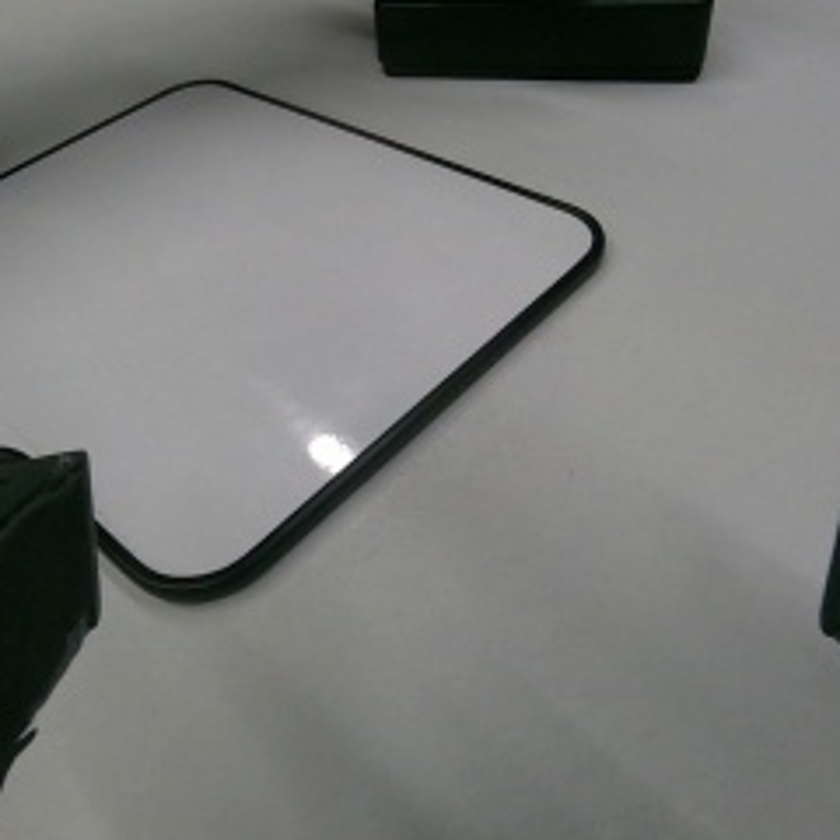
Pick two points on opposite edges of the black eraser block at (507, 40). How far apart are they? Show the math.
Actual size ≈ 12.2 cm
Opposite edges: (379, 40), (705, 40)
Size in the image = 705 − 379 = 326 px
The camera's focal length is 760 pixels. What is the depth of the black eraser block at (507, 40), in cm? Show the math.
Depth = focal length × actual size / size in the image = 760 × 12.2 / 326 = 28.4 cm
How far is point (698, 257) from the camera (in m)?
0.21
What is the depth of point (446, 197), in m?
0.24
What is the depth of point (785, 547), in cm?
15.3
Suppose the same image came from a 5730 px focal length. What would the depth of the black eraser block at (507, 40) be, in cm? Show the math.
Depth = focal length × actual size / size in the image = 5730 × 12.2 / 326 = 214.4 cm
